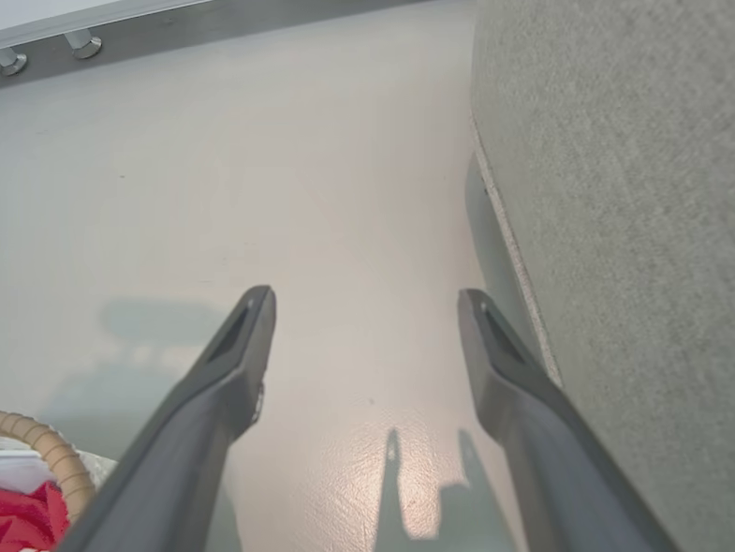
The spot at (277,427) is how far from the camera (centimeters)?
That's 34.2 centimetres.
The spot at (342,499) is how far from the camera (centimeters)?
That's 31.8 centimetres.
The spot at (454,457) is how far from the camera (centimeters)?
That's 32.3 centimetres.
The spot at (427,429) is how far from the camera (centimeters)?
That's 33.2 centimetres.
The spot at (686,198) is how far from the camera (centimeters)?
That's 11.1 centimetres.
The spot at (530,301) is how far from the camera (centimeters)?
That's 23.5 centimetres.
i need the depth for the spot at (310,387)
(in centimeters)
Maybe 35.2 centimetres.
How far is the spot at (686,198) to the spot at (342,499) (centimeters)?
~28.5 centimetres
